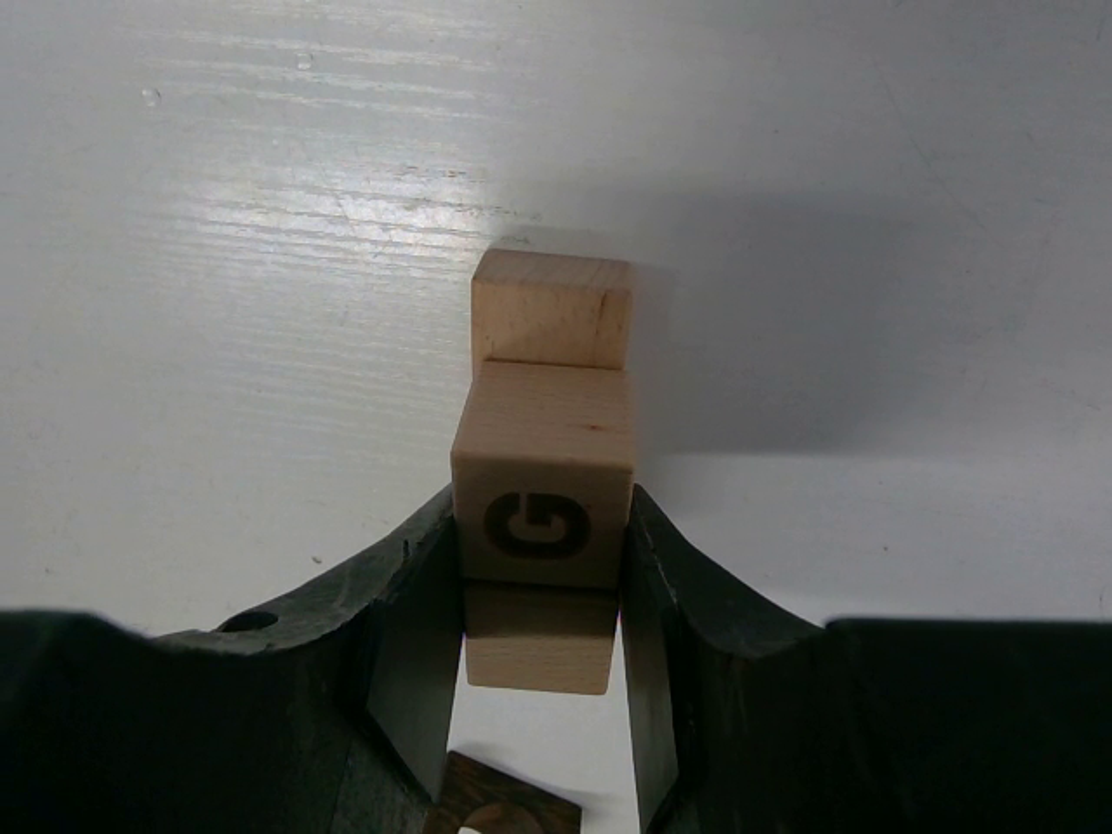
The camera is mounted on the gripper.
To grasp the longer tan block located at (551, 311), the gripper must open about 21 millimetres.
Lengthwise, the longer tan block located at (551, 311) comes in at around 30 millimetres.
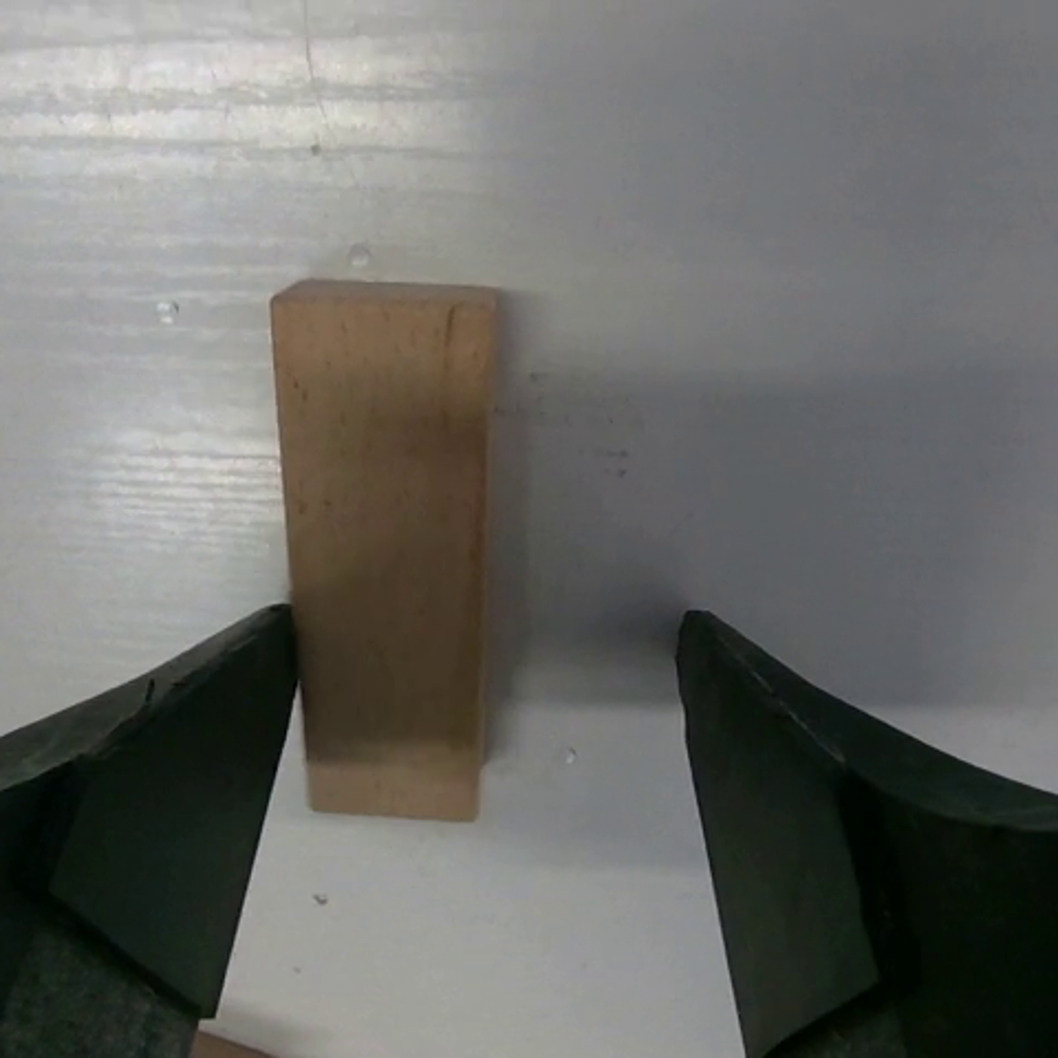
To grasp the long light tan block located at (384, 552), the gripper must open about 30 millimetres.
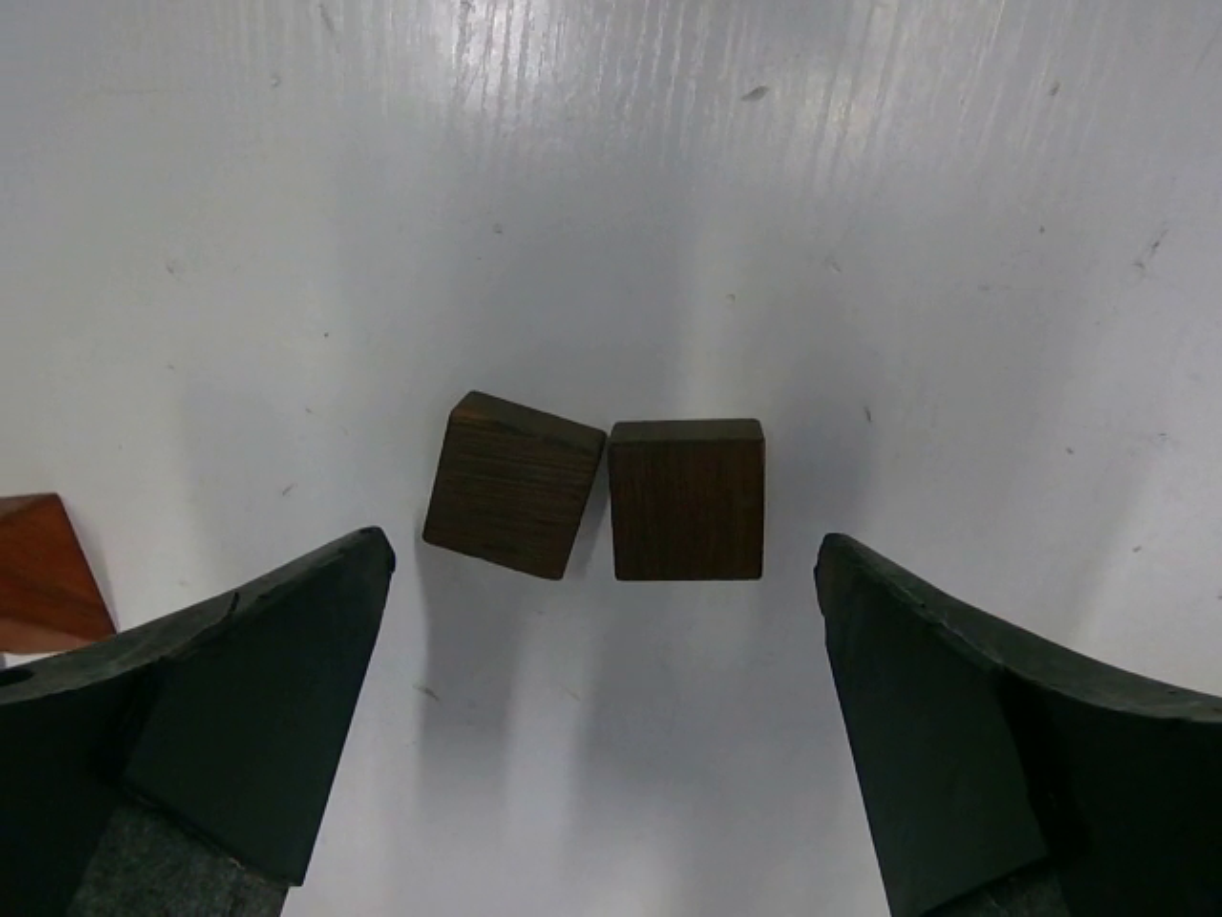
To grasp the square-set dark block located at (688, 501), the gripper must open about 29 millimetres.
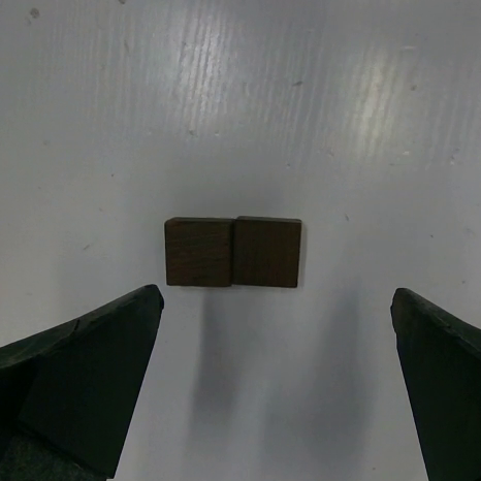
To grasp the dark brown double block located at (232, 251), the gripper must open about 28 millimetres.
